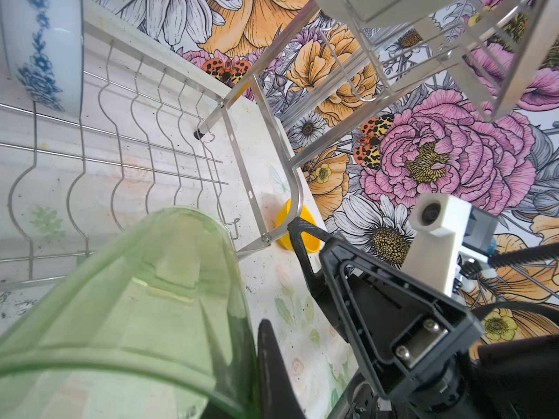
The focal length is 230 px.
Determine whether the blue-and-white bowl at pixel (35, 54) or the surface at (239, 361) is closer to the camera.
the surface at (239, 361)

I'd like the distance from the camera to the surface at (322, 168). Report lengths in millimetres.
830 millimeters

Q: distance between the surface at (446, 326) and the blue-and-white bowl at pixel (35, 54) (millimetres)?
300 millimeters

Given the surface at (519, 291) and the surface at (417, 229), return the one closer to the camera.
the surface at (417, 229)

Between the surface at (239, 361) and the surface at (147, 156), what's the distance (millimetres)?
320 millimeters

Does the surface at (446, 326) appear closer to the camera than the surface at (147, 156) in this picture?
yep

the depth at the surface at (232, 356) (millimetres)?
71 millimeters

